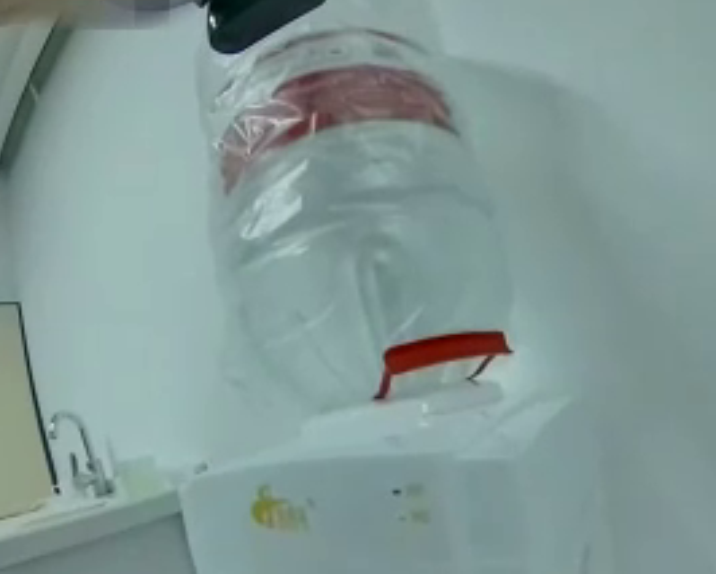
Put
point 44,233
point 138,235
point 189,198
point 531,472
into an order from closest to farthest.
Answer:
point 531,472, point 189,198, point 138,235, point 44,233

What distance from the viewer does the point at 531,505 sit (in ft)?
0.474

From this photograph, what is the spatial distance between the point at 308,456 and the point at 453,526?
9.6 centimetres

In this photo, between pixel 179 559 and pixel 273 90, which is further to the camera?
pixel 179 559

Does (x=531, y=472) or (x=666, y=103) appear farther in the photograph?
(x=666, y=103)

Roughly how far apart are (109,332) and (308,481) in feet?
3.436

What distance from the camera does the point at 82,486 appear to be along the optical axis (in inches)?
36.13

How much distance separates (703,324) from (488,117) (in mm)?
318

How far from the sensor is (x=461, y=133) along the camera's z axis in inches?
13.28

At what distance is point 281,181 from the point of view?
0.980 feet

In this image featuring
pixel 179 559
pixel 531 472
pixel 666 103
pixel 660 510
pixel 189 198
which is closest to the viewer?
pixel 531 472

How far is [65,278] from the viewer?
1258 millimetres

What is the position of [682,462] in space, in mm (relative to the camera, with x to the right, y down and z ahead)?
(320, 146, 313)

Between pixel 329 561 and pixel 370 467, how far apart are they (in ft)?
0.217

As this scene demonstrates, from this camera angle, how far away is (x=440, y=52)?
379 mm

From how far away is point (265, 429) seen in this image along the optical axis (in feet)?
2.088

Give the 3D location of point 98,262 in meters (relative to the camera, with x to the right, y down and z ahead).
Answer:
(-0.748, -0.106, 1.089)

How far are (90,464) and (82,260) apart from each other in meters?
0.642

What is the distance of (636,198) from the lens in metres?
0.381

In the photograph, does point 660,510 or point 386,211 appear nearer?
point 386,211

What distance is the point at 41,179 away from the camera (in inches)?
60.76

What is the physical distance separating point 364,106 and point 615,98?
0.291 meters

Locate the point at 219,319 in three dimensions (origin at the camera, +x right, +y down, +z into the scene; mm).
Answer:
(-256, 52, 734)
